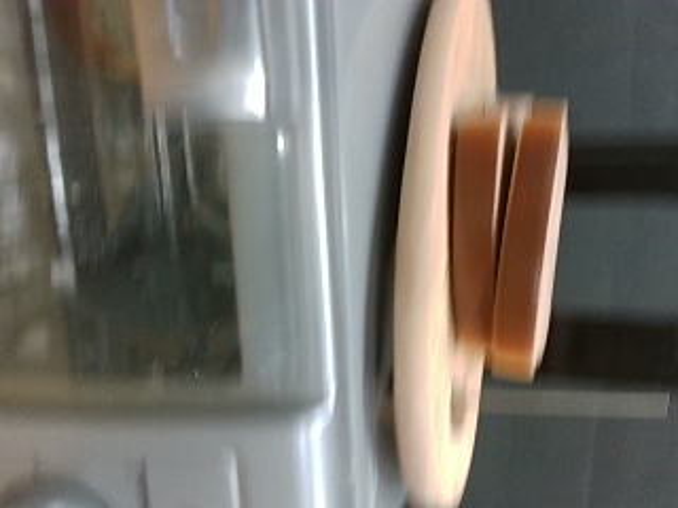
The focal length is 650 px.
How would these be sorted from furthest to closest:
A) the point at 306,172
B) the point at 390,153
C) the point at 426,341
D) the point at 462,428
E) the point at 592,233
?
the point at 592,233 > the point at 462,428 > the point at 390,153 > the point at 426,341 > the point at 306,172

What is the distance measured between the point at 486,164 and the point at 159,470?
0.403ft

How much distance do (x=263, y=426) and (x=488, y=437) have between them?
0.365m

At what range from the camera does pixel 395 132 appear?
0.202 m

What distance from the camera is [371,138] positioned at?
182mm

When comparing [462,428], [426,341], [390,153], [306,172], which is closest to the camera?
[306,172]

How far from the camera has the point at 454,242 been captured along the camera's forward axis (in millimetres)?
194

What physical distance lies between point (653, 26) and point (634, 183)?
18.5cm

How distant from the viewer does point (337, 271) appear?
0.165 meters

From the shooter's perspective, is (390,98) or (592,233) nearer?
(390,98)

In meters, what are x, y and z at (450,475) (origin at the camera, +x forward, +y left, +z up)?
(0.207, -0.032, -0.071)

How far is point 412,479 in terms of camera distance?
189 millimetres

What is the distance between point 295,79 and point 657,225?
0.361m

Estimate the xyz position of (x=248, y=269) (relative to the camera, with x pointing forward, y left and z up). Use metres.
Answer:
(0.165, 0.026, -0.005)

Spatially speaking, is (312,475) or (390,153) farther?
(390,153)

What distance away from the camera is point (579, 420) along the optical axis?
46.0 centimetres

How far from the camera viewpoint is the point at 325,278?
0.163 metres

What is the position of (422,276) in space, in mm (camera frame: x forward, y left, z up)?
(178, -20, -7)

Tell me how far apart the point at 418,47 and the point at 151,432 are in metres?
0.150

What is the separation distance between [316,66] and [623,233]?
0.353 metres

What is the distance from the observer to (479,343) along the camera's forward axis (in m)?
0.204

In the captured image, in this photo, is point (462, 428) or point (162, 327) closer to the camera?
point (162, 327)

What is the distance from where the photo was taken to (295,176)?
0.156 metres
